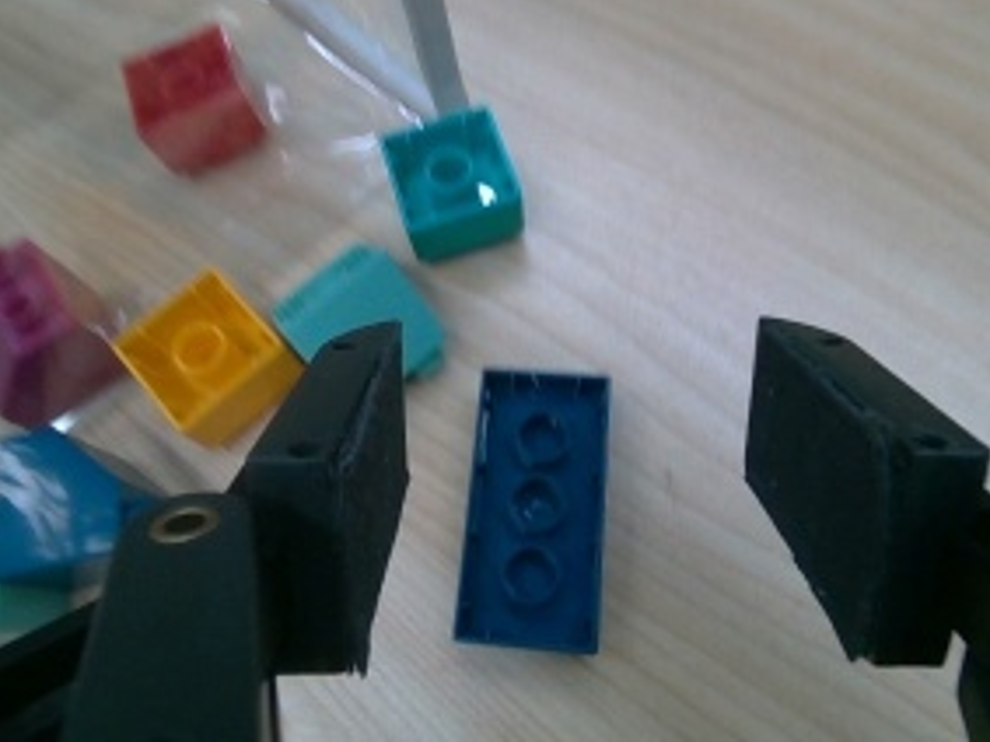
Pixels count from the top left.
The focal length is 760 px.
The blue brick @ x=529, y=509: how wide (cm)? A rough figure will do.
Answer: About 3 centimetres
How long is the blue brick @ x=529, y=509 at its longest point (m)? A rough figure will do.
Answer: About 0.06 metres
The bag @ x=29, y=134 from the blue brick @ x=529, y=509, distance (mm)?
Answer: About 204 millimetres
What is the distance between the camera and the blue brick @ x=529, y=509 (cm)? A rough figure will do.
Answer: About 18 centimetres
